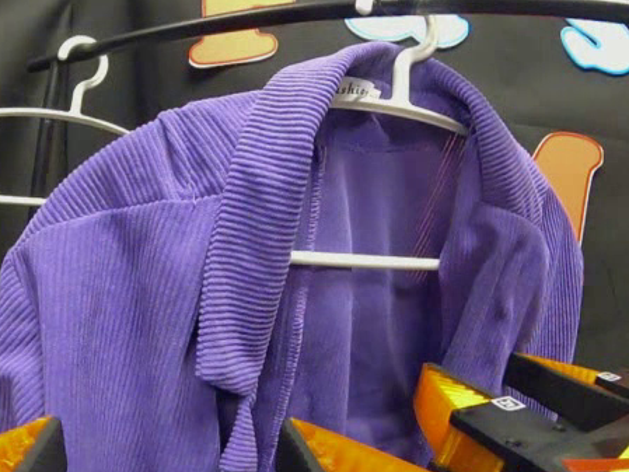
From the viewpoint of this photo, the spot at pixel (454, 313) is 27.4 cm away.
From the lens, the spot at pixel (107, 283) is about 19.6 cm away.
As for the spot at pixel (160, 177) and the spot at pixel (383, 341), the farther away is the spot at pixel (383, 341).
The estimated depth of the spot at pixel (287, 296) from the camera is 25.2 cm.
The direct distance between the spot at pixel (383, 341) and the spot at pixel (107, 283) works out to 19.3 cm.
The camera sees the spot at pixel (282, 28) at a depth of 72.7 cm.
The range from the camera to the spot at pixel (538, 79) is 69.4 cm.
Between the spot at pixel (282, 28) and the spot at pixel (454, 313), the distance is 66.8 cm.
